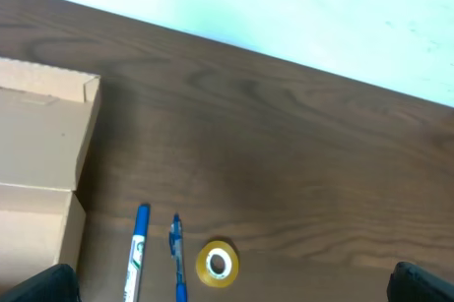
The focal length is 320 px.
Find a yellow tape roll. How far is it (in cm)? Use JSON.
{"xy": [217, 277], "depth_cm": 40.4}
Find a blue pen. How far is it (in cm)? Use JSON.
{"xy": [175, 229], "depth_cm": 42.4}
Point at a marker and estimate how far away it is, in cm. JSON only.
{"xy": [136, 258], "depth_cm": 38.9}
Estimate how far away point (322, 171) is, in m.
0.523
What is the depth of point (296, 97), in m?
0.563
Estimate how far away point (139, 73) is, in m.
0.496
